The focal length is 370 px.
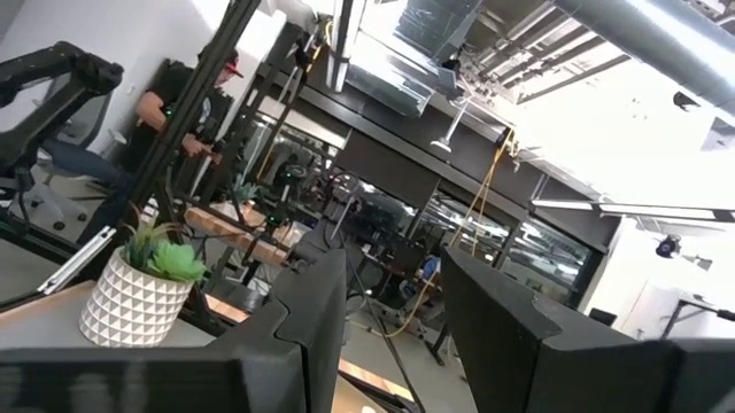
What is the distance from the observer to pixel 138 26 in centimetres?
340.5

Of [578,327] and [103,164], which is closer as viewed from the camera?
[578,327]

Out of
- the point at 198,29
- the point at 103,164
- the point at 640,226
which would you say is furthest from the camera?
the point at 640,226

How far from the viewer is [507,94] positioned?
380.2 centimetres

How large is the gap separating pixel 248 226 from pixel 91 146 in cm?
226.6

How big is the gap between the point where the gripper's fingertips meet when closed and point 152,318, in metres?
0.584

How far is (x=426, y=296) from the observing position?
4.387 m

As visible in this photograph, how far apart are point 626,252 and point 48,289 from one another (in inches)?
220.81

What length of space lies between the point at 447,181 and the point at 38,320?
4650 mm

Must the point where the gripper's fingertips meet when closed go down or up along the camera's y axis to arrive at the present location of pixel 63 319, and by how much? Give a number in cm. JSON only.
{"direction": "down", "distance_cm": 15.6}

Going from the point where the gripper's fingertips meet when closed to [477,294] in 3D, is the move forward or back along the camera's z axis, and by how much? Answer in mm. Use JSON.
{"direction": "back", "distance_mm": 29}

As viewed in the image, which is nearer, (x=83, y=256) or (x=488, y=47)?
(x=83, y=256)

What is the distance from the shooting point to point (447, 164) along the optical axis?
16.096 ft

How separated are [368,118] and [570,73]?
2464mm

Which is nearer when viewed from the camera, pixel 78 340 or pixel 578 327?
pixel 578 327

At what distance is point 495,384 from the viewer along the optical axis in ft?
0.241

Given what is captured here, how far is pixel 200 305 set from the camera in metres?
0.739

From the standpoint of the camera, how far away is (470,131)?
4.941 metres

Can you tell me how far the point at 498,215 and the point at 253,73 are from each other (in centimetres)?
345.4

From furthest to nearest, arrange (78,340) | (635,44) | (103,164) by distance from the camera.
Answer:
(103,164)
(635,44)
(78,340)

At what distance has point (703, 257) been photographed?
4.266 metres

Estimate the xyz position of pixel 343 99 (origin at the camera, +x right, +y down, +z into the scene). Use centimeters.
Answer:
(-29.3, -137.8, 492.4)

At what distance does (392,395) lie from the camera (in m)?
0.834

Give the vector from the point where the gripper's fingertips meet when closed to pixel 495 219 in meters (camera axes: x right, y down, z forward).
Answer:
(1.682, 0.191, 4.767)

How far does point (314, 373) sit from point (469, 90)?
4.170 m

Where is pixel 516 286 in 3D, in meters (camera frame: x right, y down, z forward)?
(0.032, 0.017, 0.079)

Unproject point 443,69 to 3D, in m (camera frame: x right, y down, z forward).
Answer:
(0.733, -1.269, 3.514)
